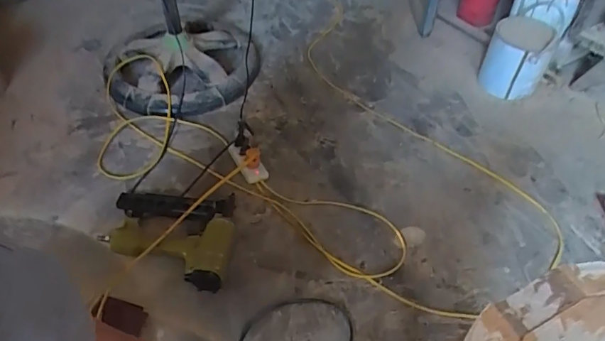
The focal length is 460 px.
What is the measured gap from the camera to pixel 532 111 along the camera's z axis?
1300 mm

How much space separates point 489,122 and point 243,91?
2.320ft

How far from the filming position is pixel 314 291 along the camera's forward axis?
0.972m

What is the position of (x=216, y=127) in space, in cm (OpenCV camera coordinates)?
(-23.9, -11.9, 126.3)

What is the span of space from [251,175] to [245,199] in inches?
2.52

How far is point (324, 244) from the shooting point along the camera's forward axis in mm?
1051

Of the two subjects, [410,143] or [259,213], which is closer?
[259,213]

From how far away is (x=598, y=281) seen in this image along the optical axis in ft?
1.640

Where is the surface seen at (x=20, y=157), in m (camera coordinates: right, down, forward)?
(-0.697, -0.033, 1.131)

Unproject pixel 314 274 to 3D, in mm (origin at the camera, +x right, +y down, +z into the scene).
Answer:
(26, 227, 998)

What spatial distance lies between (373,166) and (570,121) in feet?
1.874

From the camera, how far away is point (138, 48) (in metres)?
1.325

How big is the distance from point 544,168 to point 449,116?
28.4 cm

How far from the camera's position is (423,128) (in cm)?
128.7

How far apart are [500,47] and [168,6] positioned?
0.897 meters

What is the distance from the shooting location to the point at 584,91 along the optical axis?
51.94 inches

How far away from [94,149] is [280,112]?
0.504 metres

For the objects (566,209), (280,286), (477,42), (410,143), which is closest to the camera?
(280,286)

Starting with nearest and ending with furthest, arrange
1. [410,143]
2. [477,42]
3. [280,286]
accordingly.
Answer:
[280,286], [410,143], [477,42]

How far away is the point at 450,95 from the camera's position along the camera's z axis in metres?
1.358

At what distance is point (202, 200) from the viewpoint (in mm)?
1071

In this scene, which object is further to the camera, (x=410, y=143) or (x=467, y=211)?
(x=410, y=143)

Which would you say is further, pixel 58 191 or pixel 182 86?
pixel 182 86
